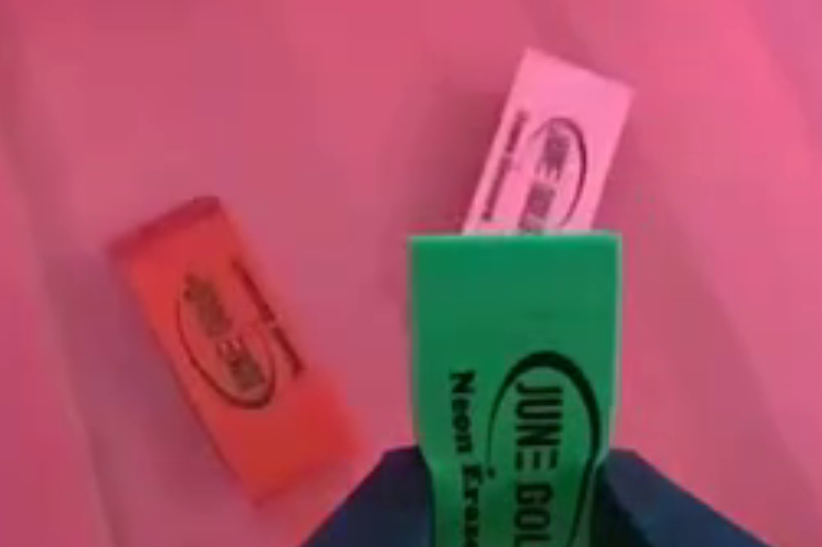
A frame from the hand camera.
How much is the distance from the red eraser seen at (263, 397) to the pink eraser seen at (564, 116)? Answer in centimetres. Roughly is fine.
About 7 centimeters

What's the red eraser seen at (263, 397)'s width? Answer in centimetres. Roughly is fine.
About 2 centimeters

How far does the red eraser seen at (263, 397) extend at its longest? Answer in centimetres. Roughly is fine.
About 5 centimeters

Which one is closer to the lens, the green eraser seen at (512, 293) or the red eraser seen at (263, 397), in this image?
The green eraser

